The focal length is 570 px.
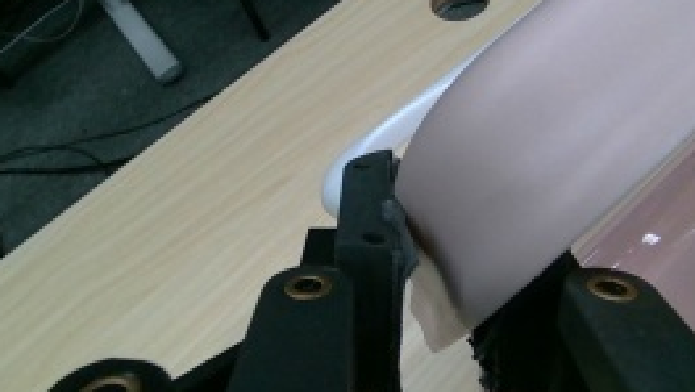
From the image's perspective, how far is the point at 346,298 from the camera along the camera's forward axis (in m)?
0.072

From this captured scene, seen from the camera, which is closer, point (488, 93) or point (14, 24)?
point (488, 93)

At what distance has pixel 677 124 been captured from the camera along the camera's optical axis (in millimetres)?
73

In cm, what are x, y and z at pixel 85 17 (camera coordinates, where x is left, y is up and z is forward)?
(76.3, 52.5, 168.3)

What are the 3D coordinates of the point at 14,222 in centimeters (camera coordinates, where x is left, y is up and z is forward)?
(76.7, -6.0, 135.8)

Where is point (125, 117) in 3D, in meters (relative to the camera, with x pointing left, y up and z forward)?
(0.550, 0.197, 1.438)

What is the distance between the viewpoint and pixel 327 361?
6.1cm

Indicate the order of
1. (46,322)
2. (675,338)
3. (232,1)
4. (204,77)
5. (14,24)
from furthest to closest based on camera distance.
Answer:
(14,24) → (232,1) → (204,77) → (46,322) → (675,338)

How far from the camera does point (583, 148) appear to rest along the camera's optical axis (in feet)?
0.243

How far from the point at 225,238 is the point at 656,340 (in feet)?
1.216

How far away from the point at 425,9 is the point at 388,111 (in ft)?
0.358

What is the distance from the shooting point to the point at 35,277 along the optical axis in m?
0.442

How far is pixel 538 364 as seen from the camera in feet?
0.269

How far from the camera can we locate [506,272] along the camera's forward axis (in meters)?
0.077

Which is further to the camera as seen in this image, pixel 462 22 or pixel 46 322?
pixel 462 22

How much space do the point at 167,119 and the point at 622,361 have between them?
4.681 feet

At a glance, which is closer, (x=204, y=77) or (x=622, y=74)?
(x=622, y=74)

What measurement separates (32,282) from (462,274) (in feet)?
1.448

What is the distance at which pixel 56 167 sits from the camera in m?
1.414

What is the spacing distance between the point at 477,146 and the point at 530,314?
2.5cm

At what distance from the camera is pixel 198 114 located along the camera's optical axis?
1.576 ft

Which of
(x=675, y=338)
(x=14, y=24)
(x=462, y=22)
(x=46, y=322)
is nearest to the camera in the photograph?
(x=675, y=338)
